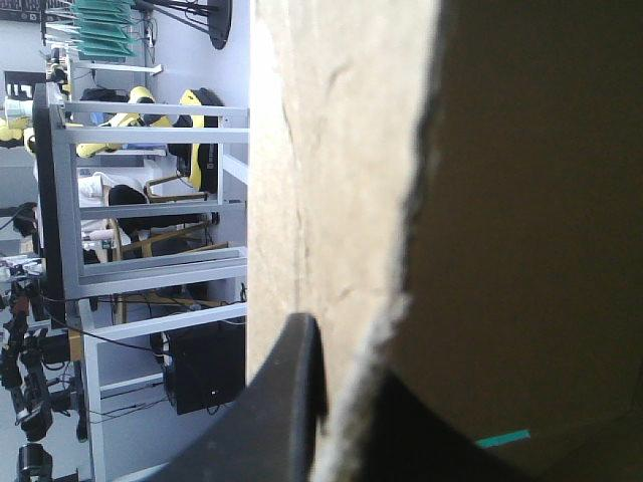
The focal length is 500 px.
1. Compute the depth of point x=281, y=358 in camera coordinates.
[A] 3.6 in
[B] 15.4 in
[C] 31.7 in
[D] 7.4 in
[A]
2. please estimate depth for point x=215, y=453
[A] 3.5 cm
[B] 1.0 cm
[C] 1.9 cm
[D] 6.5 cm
[D]
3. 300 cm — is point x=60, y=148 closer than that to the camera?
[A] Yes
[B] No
[A]
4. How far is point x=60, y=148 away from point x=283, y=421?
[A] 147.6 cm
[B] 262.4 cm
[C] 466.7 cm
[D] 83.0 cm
[A]
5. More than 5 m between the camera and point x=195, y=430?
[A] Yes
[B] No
[B]
